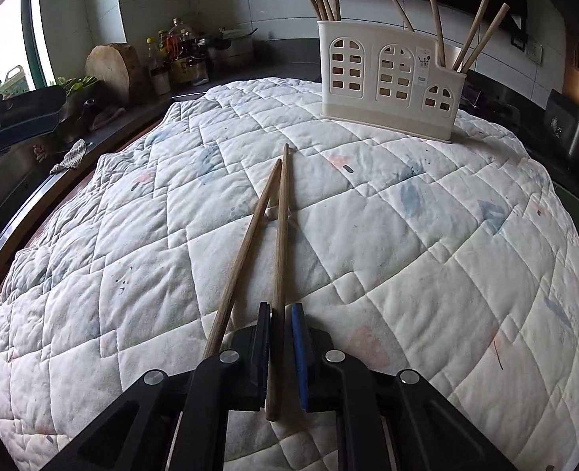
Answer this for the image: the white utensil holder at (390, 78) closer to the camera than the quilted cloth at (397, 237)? no
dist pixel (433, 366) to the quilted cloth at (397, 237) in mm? 91 millimetres
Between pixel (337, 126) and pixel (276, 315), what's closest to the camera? pixel (276, 315)
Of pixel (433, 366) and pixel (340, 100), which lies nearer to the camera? pixel (433, 366)
